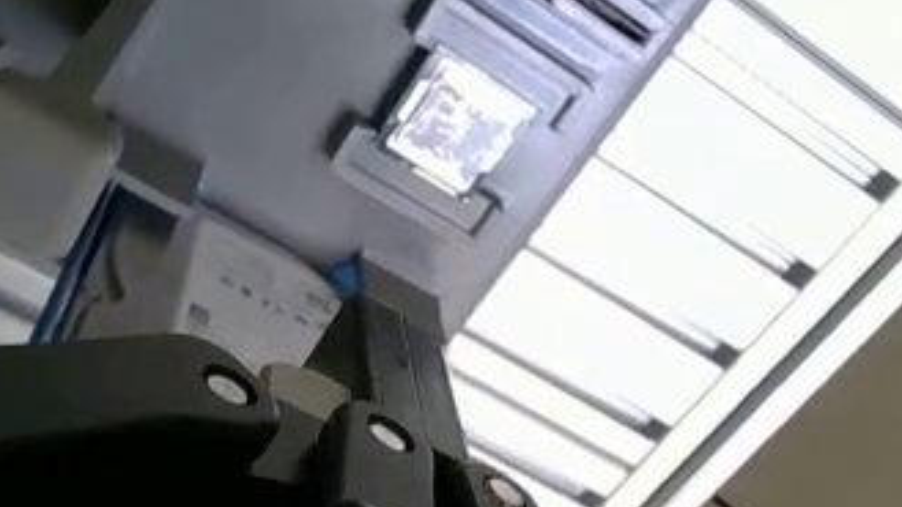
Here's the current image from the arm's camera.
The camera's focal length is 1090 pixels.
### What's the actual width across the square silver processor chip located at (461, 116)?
3.5 centimeters.

